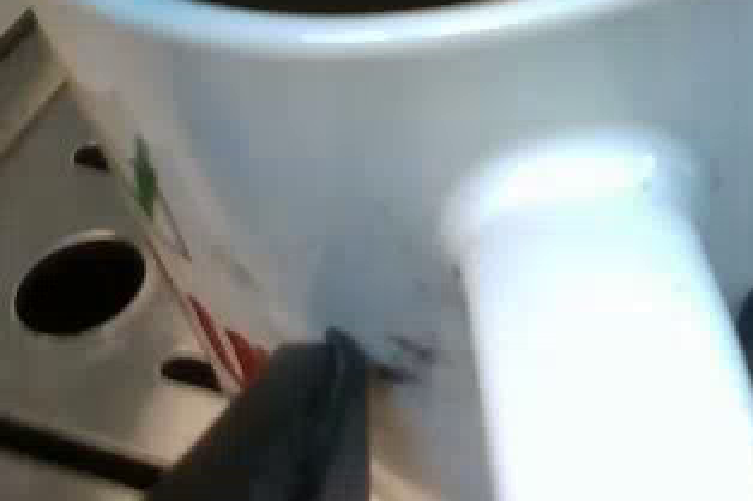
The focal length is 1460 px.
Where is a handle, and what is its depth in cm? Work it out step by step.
Position in the image: (631, 471)
Edge pixels: (487, 431), (749, 383)
Apparent span = sqrt((749 - 487)^2 + (431 - 383)^2) = 266 px
Actual span: about 1.8 cm
Distance from the camera = focal length * actual span / apparent span = 1460 * 1.8 / 266 = 9.9 cm
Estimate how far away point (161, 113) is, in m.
0.121
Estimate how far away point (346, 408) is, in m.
0.115
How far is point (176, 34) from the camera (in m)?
0.111
